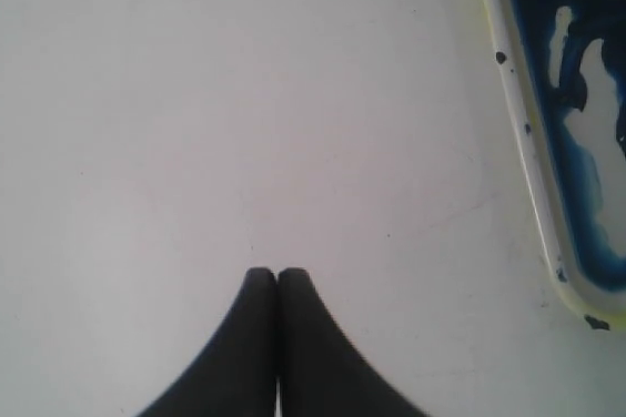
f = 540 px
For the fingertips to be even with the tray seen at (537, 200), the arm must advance 0.126 metres.
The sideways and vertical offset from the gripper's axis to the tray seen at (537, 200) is 0.119 metres to the right and 0.032 metres down.
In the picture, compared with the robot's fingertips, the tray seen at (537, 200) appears higher.
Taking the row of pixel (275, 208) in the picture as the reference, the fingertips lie below it.
